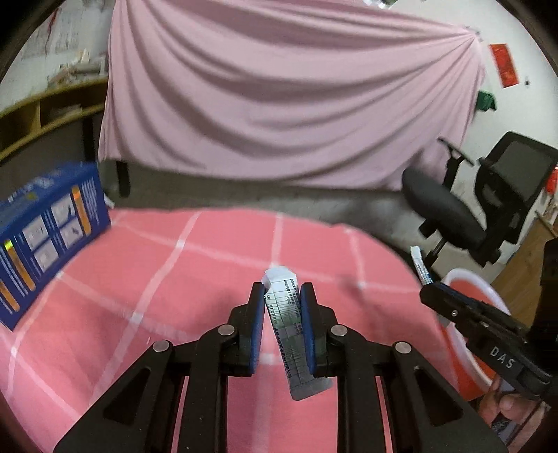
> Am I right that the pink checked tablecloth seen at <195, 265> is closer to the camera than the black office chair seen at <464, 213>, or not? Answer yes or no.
yes
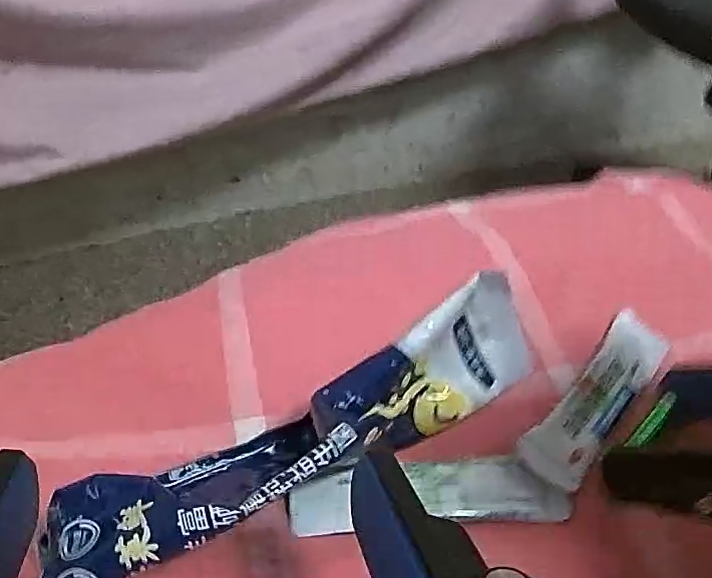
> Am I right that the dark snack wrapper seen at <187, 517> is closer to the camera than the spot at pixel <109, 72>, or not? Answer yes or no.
yes
